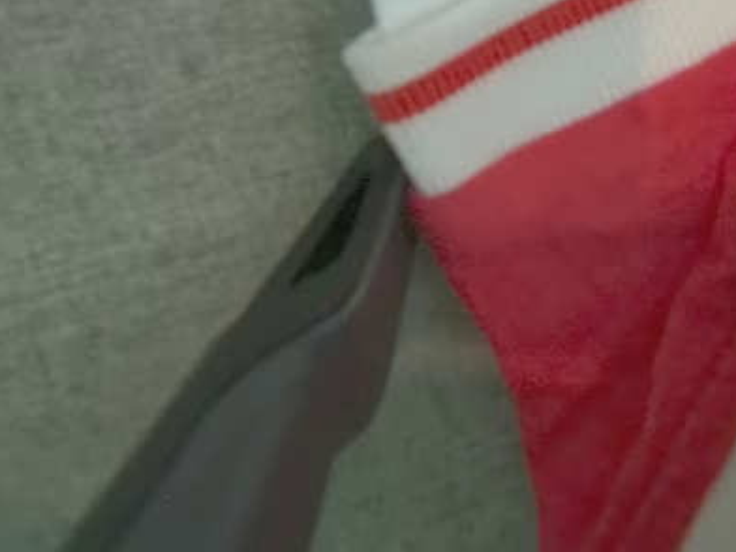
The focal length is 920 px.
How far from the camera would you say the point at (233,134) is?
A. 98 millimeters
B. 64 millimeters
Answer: A
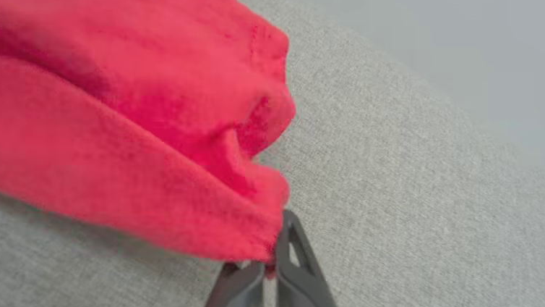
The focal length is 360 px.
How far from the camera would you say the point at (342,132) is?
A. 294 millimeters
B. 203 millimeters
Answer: B
